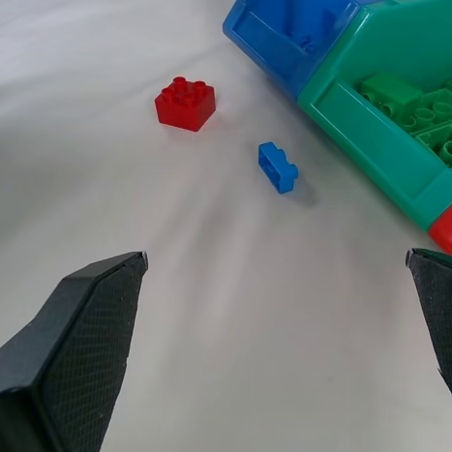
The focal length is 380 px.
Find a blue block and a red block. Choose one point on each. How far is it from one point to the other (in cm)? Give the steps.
Blue block: at (282, 173), depth ≈ 21.7 cm
Red block: at (185, 104), depth ≈ 25.5 cm
Offset in the image plane ≈ 8.2 cm
Depth offset = 25.5 − 21.7 = 3.8 cm
Total distance = √(offset in the image plane² + depth offset²) = √(8.2² + 3.8²) = 9.0 cm
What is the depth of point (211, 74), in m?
0.315
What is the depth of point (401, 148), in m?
0.194
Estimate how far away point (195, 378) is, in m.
0.156
